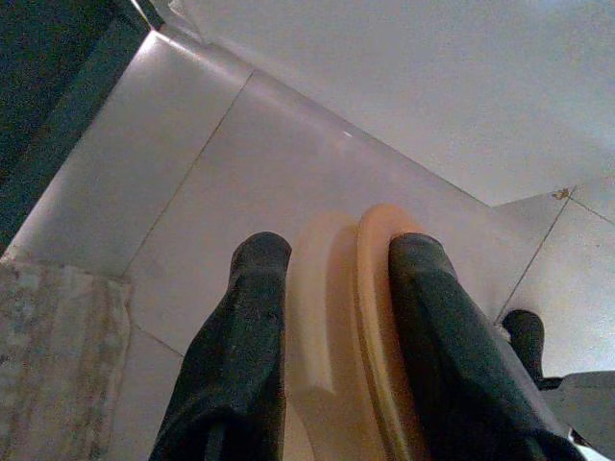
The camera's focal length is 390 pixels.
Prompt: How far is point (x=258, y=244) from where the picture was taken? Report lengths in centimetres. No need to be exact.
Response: 8 centimetres

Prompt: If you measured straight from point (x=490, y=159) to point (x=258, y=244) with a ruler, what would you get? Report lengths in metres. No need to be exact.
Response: 0.49 metres

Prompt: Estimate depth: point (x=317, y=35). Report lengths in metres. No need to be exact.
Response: 0.46 metres

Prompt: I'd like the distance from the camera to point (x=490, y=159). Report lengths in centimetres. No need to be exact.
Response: 50 centimetres

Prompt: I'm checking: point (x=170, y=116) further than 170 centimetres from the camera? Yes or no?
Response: no

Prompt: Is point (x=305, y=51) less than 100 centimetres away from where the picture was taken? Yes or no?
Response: yes

